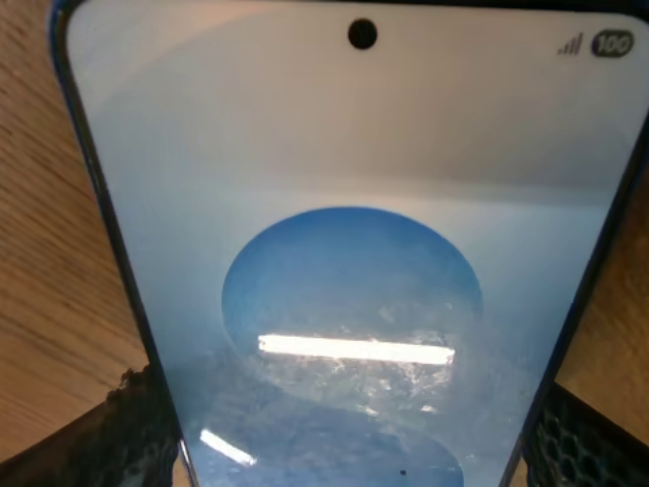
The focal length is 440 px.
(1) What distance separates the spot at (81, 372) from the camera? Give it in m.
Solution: 0.108 metres
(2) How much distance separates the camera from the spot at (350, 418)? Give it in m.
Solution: 0.089 metres
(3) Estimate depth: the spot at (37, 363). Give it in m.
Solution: 0.107 metres
